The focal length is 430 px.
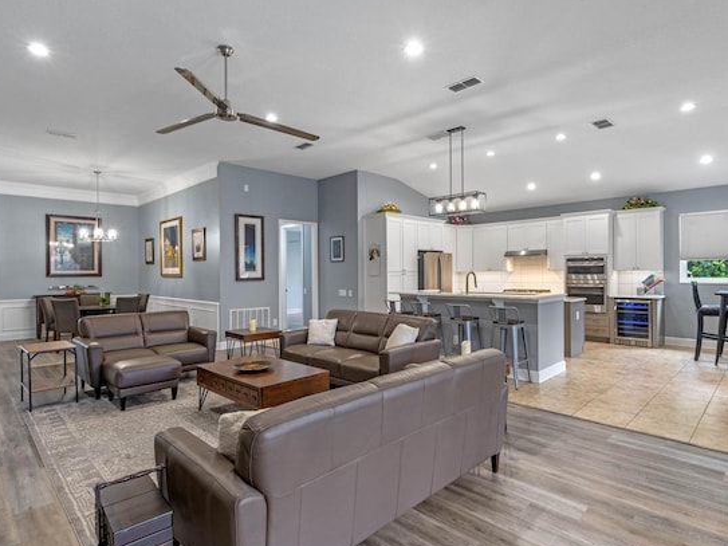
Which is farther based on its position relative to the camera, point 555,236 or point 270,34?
point 555,236

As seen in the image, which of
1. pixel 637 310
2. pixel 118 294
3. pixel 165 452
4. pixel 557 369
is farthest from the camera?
pixel 118 294

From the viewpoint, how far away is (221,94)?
4.67 metres

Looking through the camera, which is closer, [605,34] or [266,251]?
[605,34]

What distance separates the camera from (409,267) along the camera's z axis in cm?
803

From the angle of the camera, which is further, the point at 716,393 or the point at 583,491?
the point at 716,393

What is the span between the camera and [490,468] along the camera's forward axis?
2.95 meters

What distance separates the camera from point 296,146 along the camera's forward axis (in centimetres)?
661

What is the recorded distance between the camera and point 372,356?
4772 millimetres

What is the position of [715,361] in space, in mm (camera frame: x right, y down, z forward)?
(5037, 1268, 5920)

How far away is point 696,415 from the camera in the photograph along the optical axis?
3896mm

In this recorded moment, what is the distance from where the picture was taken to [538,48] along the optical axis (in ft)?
11.9

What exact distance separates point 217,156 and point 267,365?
4.32m

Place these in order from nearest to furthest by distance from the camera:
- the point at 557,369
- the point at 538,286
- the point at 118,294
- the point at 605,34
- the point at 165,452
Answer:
the point at 165,452
the point at 605,34
the point at 557,369
the point at 538,286
the point at 118,294

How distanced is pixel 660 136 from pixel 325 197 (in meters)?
5.66

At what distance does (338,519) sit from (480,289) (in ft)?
27.7

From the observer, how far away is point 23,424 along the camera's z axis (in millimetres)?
4109

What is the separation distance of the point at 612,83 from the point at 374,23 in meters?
2.63

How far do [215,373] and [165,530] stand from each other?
7.93ft

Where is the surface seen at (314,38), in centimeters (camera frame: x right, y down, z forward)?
(-40, -191, 353)

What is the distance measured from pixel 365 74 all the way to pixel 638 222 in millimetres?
6055

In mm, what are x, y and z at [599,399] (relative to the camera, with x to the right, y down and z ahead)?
(2490, 1327, 4427)

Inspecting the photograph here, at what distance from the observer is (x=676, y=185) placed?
7163 mm
